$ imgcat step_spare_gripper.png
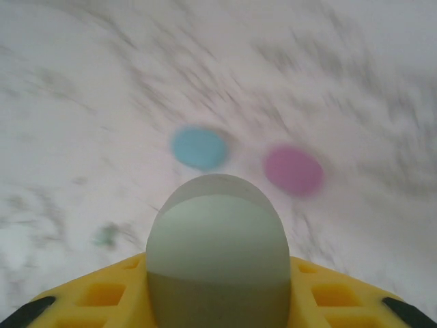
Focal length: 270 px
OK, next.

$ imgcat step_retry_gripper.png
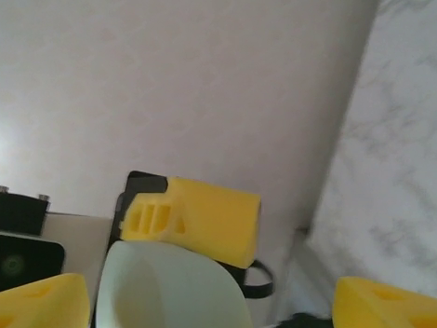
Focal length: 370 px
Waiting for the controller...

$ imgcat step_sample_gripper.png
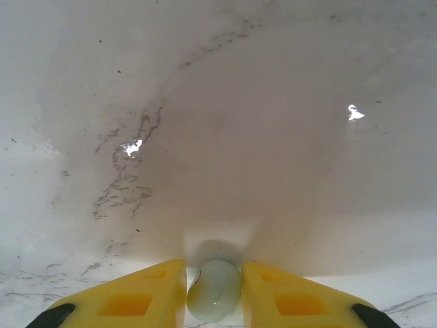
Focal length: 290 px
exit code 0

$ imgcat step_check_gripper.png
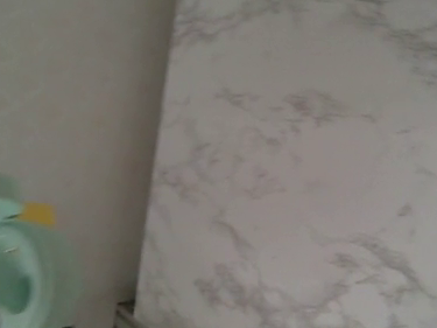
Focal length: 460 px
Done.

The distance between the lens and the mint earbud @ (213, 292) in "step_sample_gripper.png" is 8.7 centimetres.
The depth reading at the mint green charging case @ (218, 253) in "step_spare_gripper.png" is 7.0 centimetres.
